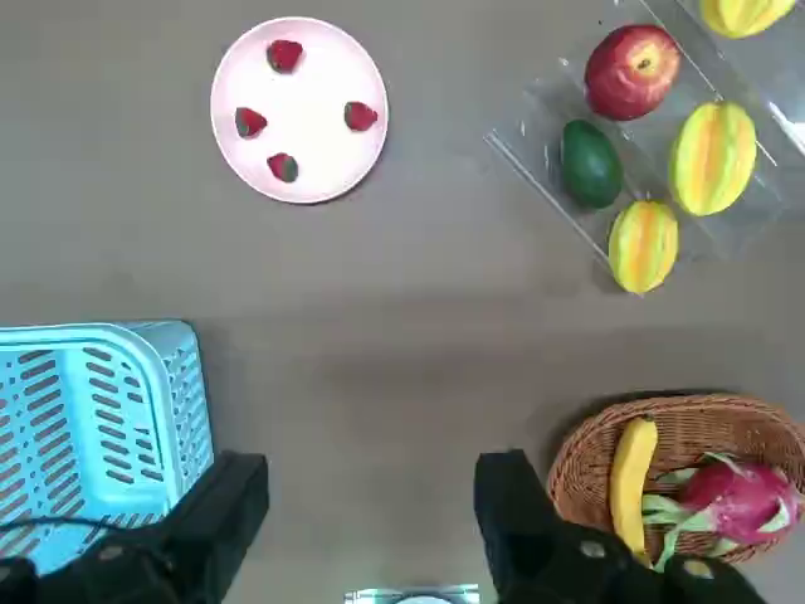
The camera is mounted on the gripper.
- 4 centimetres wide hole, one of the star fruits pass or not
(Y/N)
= N
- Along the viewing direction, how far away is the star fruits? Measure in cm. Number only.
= 52.1
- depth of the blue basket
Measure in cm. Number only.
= 62.6
